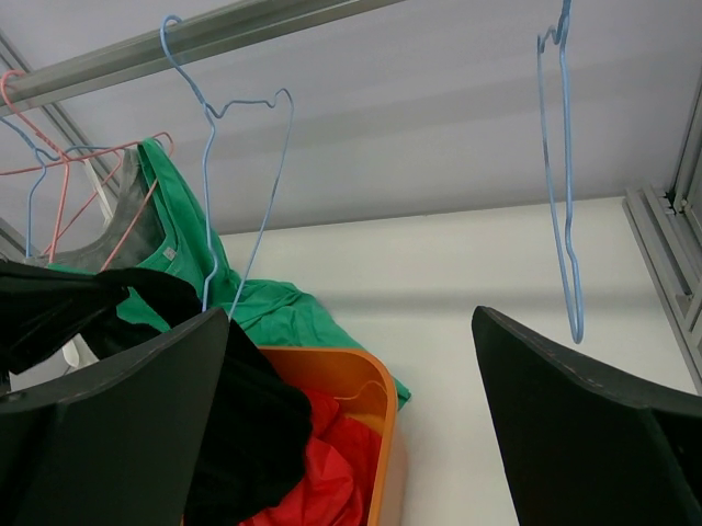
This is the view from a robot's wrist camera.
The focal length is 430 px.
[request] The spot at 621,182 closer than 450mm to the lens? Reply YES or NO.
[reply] NO
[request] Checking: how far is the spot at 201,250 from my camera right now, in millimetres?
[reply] 755mm
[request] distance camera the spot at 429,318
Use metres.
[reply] 0.707m
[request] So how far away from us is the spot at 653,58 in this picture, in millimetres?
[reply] 634mm
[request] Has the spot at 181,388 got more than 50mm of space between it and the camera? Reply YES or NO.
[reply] YES
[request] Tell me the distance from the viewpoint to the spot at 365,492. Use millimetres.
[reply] 474mm
